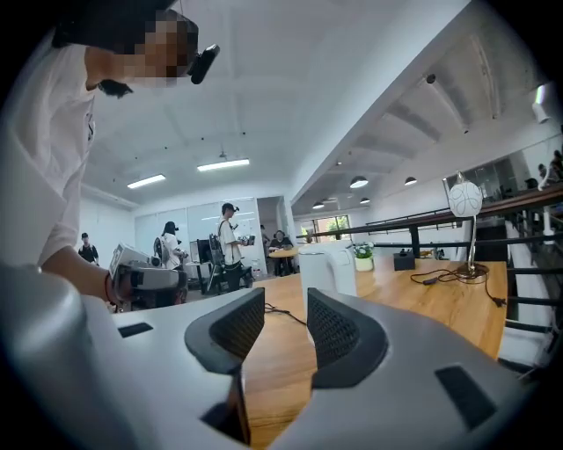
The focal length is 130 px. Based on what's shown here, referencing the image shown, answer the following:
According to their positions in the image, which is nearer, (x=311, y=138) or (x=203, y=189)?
(x=311, y=138)

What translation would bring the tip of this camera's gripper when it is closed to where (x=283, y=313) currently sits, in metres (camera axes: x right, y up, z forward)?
(0.013, -0.284, 0.346)

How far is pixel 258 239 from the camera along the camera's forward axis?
396.8 cm

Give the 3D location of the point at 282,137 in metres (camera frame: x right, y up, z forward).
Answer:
(0.019, 2.454, 3.344)

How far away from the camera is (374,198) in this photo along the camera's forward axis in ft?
21.36

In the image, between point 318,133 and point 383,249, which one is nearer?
point 383,249

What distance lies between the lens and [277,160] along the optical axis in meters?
4.30

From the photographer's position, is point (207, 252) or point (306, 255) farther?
point (207, 252)

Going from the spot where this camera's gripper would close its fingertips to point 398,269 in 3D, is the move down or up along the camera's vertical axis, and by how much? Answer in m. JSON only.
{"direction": "down", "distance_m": 0.185}

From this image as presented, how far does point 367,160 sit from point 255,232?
5.17 meters

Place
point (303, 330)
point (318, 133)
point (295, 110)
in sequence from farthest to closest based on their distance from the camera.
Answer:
point (295, 110) > point (318, 133) > point (303, 330)

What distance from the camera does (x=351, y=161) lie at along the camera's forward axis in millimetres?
4612

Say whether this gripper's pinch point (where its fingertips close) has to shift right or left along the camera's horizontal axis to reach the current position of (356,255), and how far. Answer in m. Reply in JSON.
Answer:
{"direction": "right", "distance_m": 0.457}

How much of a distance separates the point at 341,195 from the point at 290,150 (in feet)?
13.21

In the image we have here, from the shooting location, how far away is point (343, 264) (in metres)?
0.20

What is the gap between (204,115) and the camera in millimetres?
2135

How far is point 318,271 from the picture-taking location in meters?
0.25

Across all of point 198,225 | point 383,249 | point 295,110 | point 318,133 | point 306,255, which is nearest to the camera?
point 306,255

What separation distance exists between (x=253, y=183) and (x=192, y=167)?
2.12 metres

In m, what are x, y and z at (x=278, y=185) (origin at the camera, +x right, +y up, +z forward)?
(-0.122, 1.307, 4.250)

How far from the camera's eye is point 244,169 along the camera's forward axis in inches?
160.22

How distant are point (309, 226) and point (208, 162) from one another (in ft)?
15.64

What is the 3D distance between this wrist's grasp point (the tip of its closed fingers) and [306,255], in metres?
0.18

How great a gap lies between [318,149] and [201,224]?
373.4 cm

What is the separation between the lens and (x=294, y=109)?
2.46 m

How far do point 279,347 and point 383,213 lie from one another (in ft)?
26.76

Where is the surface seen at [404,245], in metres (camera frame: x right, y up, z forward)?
(1.162, -0.199, 0.998)
